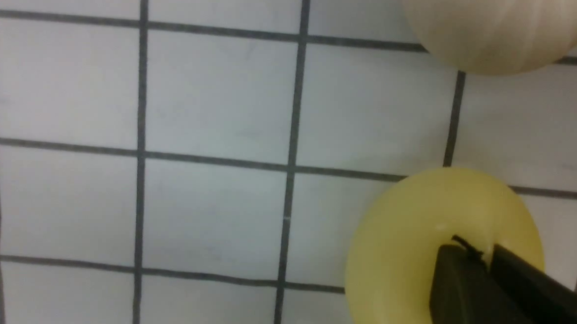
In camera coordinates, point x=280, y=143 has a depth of 0.136m.
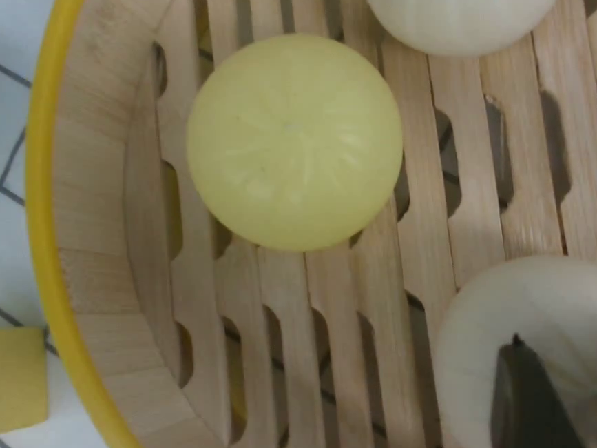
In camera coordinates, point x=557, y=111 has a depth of 0.165m.
